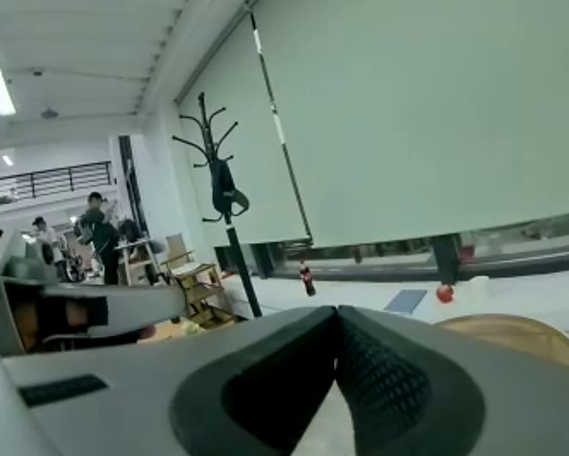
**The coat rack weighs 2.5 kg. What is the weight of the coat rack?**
The coat rack weighs 2.5 kg.

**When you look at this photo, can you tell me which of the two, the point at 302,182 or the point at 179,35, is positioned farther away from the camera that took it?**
point at 179,35

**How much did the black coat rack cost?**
Can't tell from the photo

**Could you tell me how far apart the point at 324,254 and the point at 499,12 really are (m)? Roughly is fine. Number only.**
1.9

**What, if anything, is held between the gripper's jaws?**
Nothing, it's empty

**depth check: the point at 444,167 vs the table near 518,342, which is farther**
point at 444,167

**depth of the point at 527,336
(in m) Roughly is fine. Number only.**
0.6

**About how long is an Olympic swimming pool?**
50 metres

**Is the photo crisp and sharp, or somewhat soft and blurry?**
Somewhat soft and blurry

